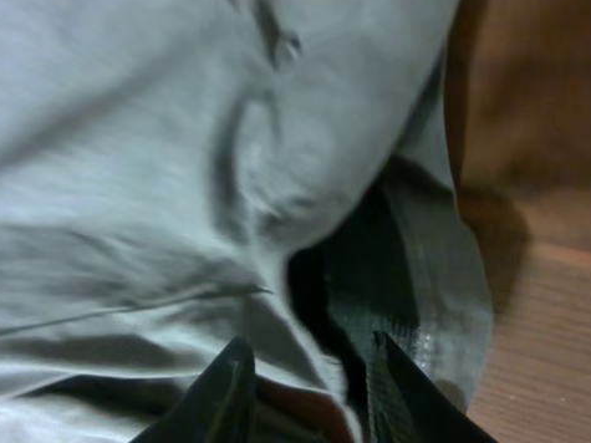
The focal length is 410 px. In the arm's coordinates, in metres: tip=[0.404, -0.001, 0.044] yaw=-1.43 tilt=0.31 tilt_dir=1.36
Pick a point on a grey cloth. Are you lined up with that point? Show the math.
Grey cloth: at (159, 133)
Spot straight below the gripper: (349, 273)
Gap right in the image ≈ -0.074 m
Gap up in the image ≈ 0.045 m
Image right, in the arm's axes = (cos(yaw), sin(yaw)) = (cos(-1.43), sin(-1.43)) = (0.140, -0.990)
Image up, in the arm's axes = (-sin(yaw), cos(yaw)) = (0.990, 0.140)
Move = gap right × image right + gap up × image up = -0.074 × (0.140, -0.990) + 0.045 × (0.990, 0.140) = (0.034, 0.080) m
Target = tip + move = (0.404, -0.001) + (0.034, 0.080) = (0.438, 0.079) m
Length of the move = √(0.034² + 0.080²) = 0.087 m
Lined up (within 0.02 m)? 0.087 ≥ 0.02, so no
